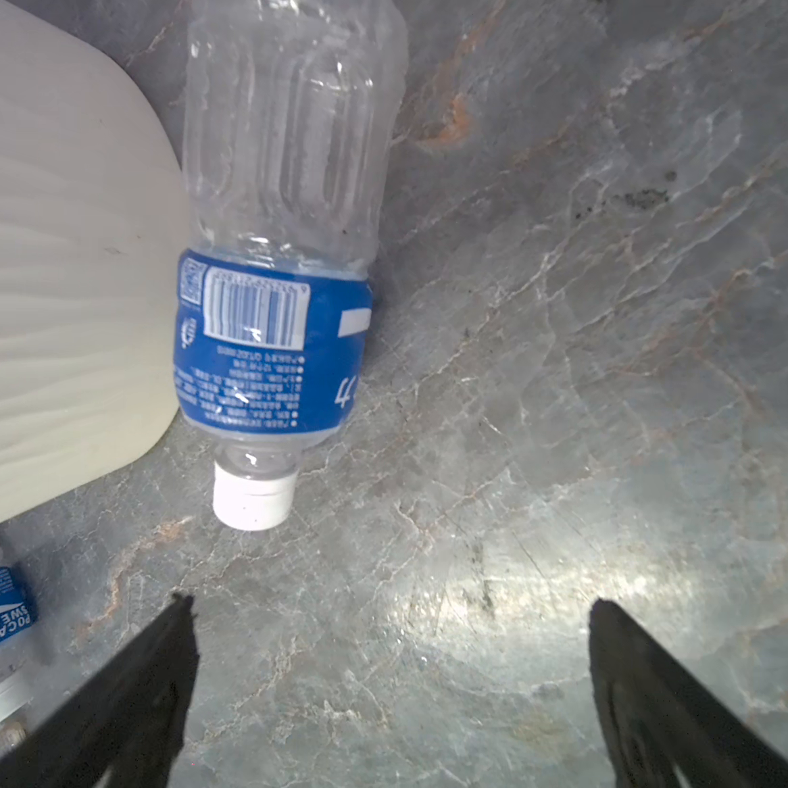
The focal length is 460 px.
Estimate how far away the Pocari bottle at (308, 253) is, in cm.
13.8
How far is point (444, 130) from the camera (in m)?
0.16
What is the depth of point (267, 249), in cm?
12.5
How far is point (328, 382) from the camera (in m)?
0.14
